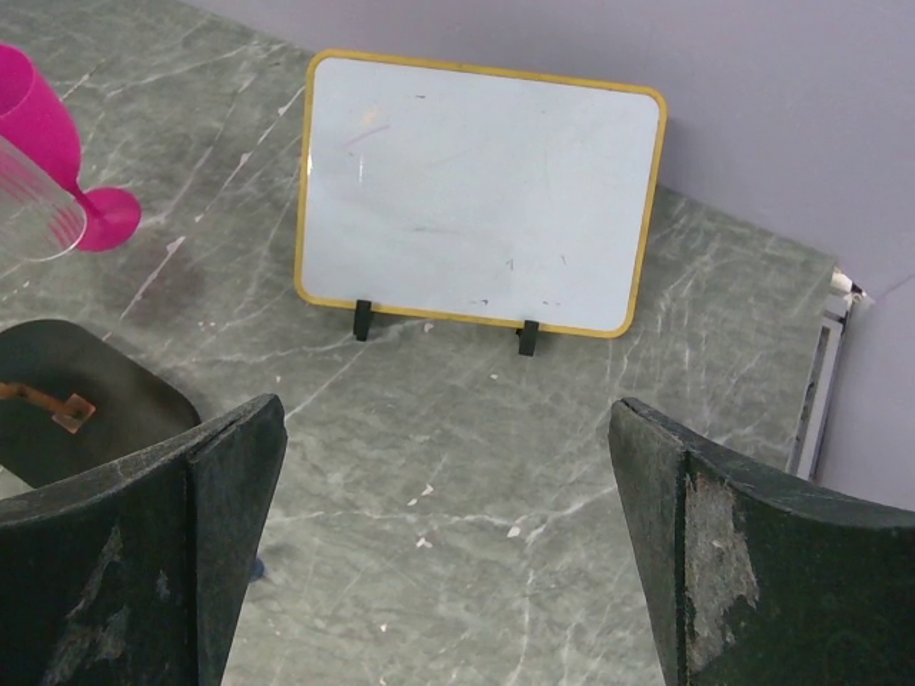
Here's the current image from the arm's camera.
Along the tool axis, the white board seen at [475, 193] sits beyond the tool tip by 31.7 centimetres.
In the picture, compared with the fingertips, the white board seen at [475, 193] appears higher.
